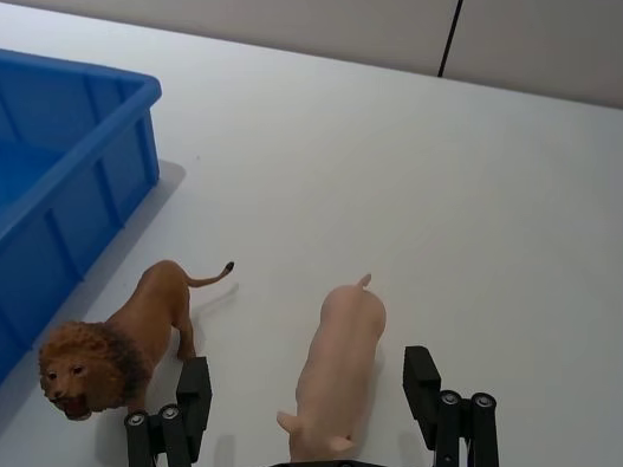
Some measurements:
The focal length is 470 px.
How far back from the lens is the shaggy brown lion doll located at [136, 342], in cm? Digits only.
17

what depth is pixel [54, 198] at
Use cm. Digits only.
22

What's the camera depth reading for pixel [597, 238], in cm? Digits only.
33

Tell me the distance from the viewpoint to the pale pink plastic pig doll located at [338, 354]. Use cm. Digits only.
19

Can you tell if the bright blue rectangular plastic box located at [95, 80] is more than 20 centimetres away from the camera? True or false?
true

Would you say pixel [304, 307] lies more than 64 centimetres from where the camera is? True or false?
false

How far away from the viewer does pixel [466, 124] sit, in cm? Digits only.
43

